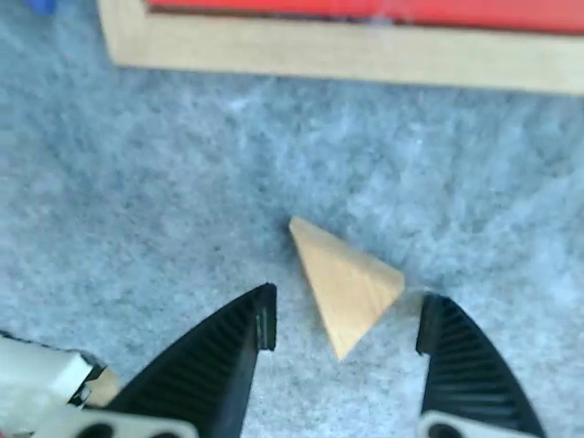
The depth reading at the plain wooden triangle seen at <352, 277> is 106mm.
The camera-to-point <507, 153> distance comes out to 94mm.
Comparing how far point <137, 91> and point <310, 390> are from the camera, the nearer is point <137, 91>.
